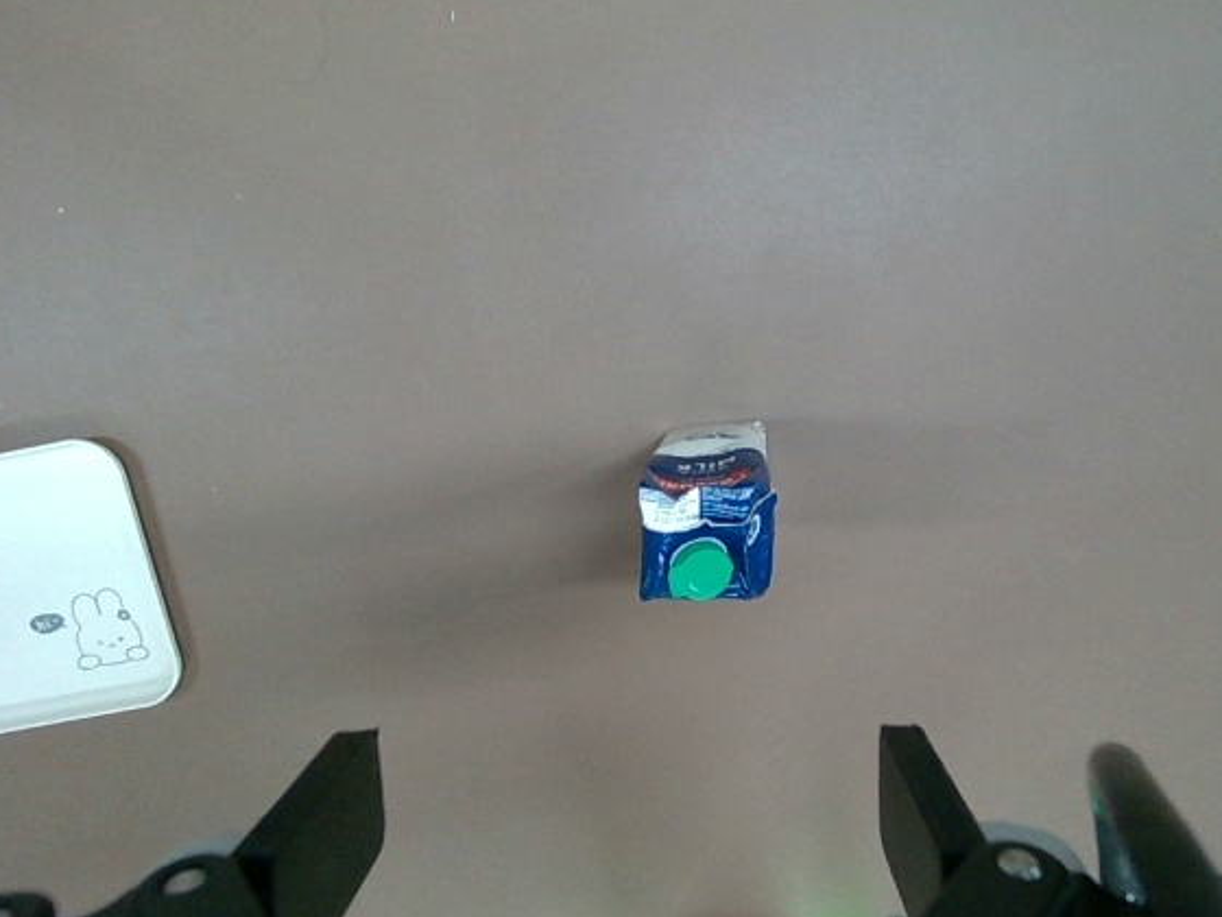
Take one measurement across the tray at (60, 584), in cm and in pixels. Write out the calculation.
Actual span ≈ 22.4 cm
Edge pixels: (38, 447), (87, 718)
Span in pixels = sqrt((87 - 38)^2 + (718 - 447)^2) = 275 px
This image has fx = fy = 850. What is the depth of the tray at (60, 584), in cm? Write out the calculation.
Distance = focal length * actual span / span in pixels = 850 * 22.4 / 275 = 69.2 cm
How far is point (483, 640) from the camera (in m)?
0.667
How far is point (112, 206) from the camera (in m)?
0.615
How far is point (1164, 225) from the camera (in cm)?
59.9
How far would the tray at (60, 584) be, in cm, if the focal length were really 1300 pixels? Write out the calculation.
Distance = focal length * actual span / span in pixels = 1300 * 22.4 / 275 = 105.9 cm
